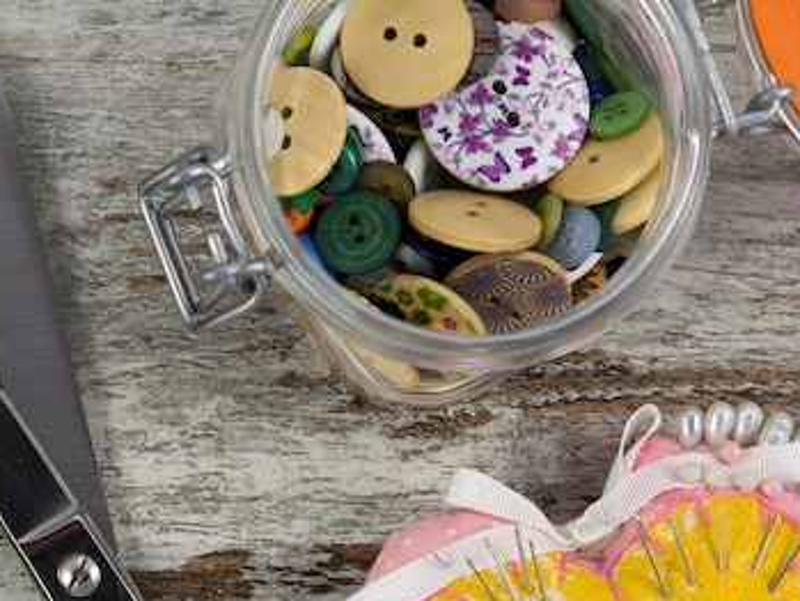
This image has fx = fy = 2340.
depth at the yellow button at <475, 221> = 43.1 centimeters
depth at the white ribbon bow at <576, 531> = 45.7 centimeters
depth at the spot at <102, 5> = 47.9 centimeters
depth at the button at <512, 115> = 44.3 centimeters
depth at the metal jar clasp at <202, 242> = 47.7 centimeters
